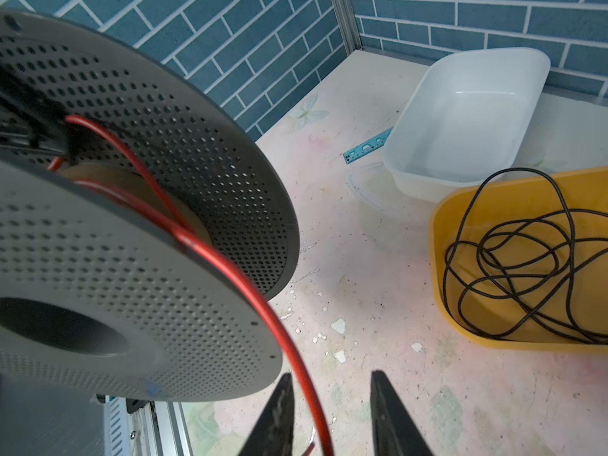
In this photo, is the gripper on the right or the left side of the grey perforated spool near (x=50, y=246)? Right
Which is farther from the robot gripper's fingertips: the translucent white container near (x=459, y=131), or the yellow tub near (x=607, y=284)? The translucent white container
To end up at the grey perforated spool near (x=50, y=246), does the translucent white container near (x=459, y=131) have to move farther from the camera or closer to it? Closer
